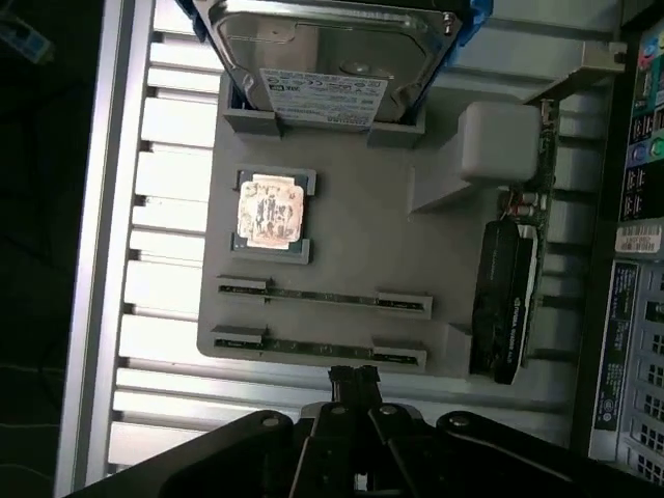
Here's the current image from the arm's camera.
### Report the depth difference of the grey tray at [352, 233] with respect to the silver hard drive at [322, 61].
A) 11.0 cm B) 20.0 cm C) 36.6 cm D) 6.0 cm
A

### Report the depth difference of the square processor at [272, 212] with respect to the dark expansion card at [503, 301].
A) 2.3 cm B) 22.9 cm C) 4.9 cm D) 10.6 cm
C

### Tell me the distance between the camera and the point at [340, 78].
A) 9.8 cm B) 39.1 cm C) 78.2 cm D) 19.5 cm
D

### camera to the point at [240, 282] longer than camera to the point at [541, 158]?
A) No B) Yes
B

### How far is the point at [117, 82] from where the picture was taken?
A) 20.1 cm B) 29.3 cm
B

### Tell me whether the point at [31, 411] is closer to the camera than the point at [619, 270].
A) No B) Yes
A

